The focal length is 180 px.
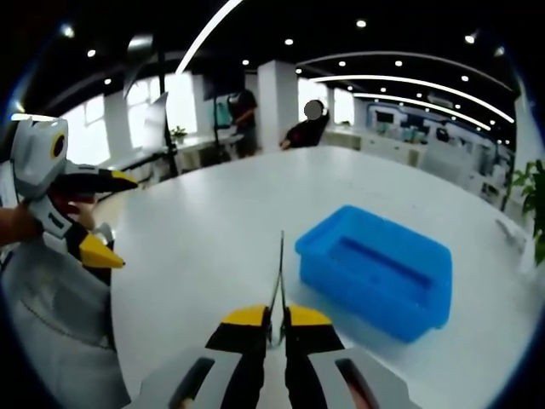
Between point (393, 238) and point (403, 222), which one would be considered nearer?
point (393, 238)

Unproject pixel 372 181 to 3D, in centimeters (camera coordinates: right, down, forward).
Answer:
(30.4, -11.2, 49.6)

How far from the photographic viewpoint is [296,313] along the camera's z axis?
9.1 centimetres

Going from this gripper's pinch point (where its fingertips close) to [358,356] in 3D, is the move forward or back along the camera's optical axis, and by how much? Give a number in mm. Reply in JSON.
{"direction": "back", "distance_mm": 77}

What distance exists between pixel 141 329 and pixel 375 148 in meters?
2.82

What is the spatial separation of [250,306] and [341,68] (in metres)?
5.53

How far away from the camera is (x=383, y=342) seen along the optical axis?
0.396ft

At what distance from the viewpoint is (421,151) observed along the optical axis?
1.70 m

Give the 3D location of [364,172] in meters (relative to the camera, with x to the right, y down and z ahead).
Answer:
(0.316, -0.158, 0.572)

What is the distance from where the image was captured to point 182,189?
0.49 metres

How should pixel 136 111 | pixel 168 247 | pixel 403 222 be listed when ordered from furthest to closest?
pixel 136 111 > pixel 403 222 > pixel 168 247

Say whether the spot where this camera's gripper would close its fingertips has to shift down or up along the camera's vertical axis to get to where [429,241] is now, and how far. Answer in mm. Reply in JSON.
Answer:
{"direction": "up", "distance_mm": 31}

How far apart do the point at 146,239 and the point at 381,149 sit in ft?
8.92

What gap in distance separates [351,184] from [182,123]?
13.300 ft

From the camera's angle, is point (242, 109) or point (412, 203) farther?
point (242, 109)

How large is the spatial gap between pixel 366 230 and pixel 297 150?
78.0 cm

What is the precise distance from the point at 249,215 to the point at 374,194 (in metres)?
0.31

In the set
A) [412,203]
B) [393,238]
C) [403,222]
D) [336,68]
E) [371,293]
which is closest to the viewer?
[371,293]

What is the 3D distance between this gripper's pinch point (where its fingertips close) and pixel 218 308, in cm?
8.6

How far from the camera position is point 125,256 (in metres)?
0.23

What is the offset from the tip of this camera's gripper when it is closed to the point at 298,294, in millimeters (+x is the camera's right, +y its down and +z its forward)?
(22, 24, 60)

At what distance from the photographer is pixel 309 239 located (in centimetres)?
18.9

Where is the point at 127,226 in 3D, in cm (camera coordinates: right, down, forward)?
(-34.6, 2.2, 31.9)

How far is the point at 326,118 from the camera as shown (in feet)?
5.22

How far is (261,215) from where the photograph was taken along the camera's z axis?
0.34m

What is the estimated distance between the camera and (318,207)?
357 millimetres
